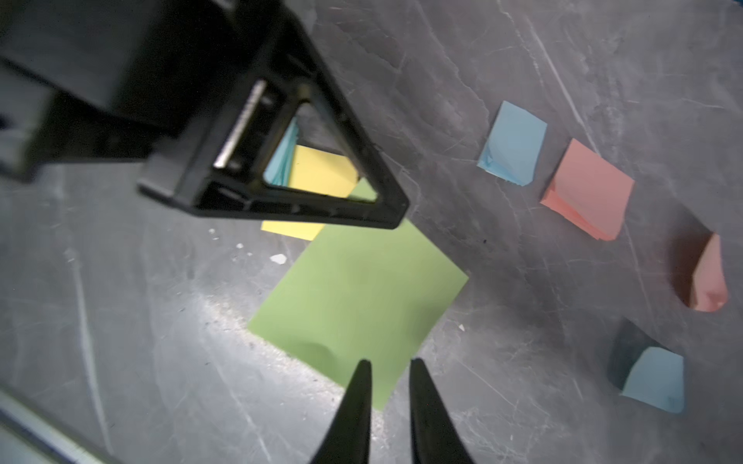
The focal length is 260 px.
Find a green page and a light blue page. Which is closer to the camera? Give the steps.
Green page: at (360, 300), depth ≈ 11.7 cm
Light blue page: at (512, 149), depth ≈ 25.1 cm
Depths: 11.7 < 25.1
Closer to the camera: green page
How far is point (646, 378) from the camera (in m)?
0.246
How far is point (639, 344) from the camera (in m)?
0.250
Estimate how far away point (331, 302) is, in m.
0.113
